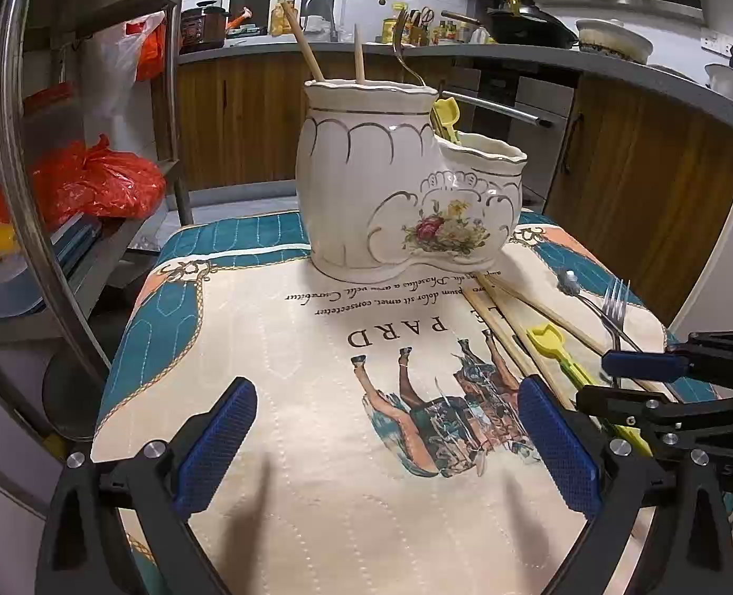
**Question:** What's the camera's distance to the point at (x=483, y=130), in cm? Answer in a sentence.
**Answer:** The range from the camera to the point at (x=483, y=130) is 83.0 cm.

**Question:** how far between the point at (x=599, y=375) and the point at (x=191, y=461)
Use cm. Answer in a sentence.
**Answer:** The Euclidean distance from the point at (x=599, y=375) to the point at (x=191, y=461) measures 22.2 cm.

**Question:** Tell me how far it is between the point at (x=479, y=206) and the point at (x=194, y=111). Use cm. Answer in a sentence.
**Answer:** A string stretched from the point at (x=479, y=206) to the point at (x=194, y=111) would measure 150.4 cm.

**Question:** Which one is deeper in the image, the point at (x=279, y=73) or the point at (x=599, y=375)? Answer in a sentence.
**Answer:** Between the point at (x=279, y=73) and the point at (x=599, y=375), the one that lies farther from the camera is the point at (x=279, y=73).

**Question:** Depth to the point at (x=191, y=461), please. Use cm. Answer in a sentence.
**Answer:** Measured from the camera, the point at (x=191, y=461) is 6.6 cm away.

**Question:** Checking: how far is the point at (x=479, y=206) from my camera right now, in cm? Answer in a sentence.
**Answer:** As far as I can tell, the point at (x=479, y=206) is 20.3 cm from the camera.

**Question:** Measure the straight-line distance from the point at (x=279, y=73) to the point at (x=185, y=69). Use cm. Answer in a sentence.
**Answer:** The point at (x=185, y=69) lies at a distance from the point at (x=279, y=73) of about 44.8 cm.

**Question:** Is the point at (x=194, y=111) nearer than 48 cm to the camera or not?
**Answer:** no

